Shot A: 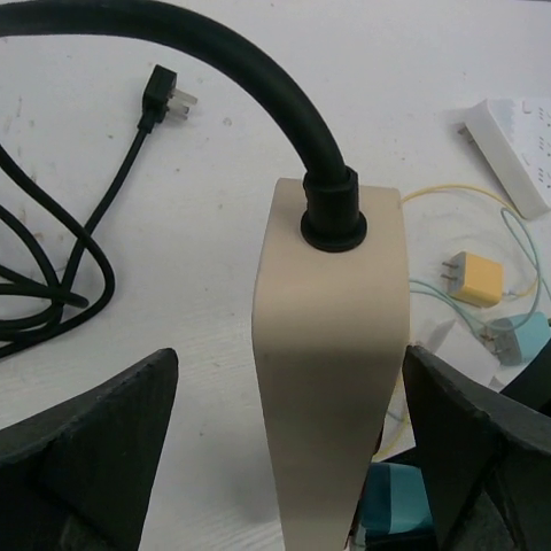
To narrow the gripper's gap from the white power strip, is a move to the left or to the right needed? right
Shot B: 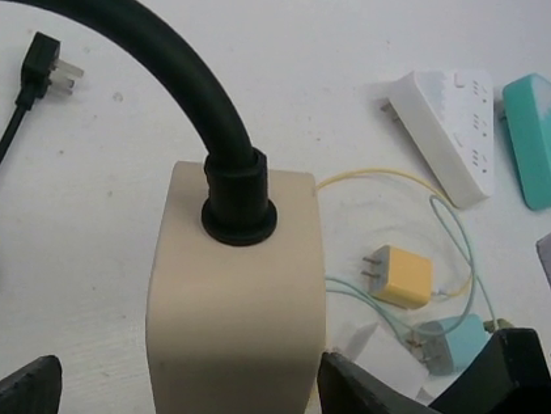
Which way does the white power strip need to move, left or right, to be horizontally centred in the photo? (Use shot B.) left
